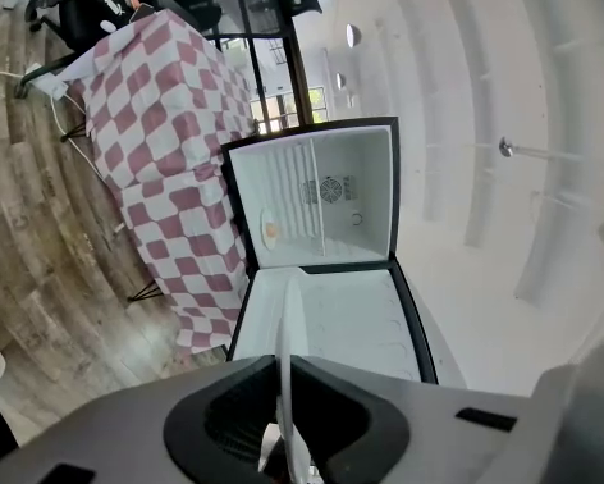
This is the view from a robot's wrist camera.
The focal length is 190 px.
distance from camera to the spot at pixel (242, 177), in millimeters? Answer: Around 524 mm.
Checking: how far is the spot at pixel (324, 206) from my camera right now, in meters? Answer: Estimated at 0.73 m.
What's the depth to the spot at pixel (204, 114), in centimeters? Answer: 43 cm.
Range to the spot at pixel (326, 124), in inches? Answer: The depth is 17 in.
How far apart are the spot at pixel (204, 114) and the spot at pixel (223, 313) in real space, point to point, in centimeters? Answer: Somewhere around 61 cm.
